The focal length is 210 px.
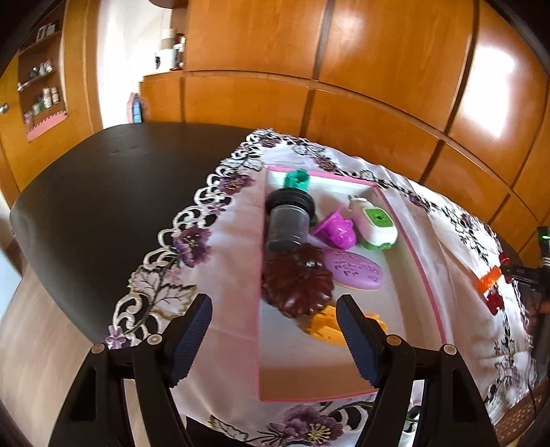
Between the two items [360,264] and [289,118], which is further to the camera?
[289,118]

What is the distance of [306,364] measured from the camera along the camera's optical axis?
0.158 metres

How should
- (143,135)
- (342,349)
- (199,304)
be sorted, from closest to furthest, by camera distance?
(199,304) → (342,349) → (143,135)

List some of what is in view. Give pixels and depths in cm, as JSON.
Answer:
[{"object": "crowded tray", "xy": [420, 275], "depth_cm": 20.7}]

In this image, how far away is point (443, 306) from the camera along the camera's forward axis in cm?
21.3

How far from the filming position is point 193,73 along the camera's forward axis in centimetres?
44.8

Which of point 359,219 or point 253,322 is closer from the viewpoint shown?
point 253,322

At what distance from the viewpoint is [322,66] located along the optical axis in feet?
1.242

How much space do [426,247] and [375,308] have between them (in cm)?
18.4

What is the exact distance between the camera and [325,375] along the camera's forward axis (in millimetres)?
151

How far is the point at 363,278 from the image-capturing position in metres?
0.196

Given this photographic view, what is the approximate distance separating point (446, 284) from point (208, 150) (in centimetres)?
50.7

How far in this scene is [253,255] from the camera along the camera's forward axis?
0.232 metres

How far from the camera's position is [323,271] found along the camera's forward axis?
182 millimetres

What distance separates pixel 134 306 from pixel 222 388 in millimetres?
115

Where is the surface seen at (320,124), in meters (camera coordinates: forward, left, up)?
(0.495, -0.127, 0.309)

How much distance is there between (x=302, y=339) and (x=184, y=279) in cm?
13.0

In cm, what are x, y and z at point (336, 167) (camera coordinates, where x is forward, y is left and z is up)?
(40.7, -13.0, 15.1)
